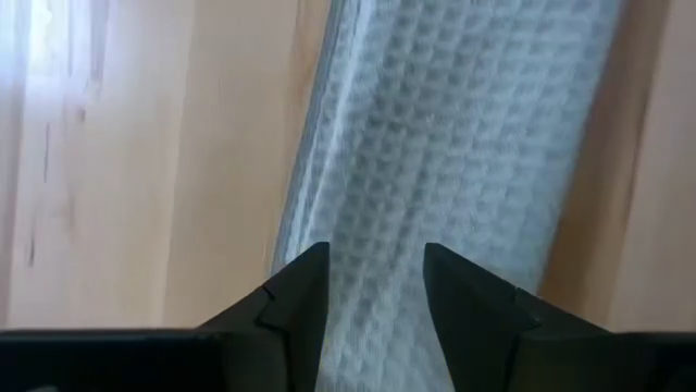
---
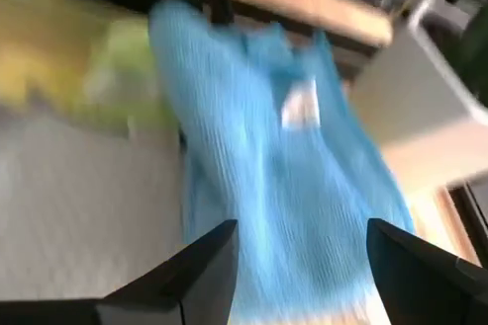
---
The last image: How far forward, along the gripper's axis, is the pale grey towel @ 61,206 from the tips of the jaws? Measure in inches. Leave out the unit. 0.6
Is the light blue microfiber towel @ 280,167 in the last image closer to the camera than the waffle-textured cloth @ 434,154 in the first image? No.
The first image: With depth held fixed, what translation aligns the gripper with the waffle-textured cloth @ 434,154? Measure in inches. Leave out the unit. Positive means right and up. [0.8, 1.1]
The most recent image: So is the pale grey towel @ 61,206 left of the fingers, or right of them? left
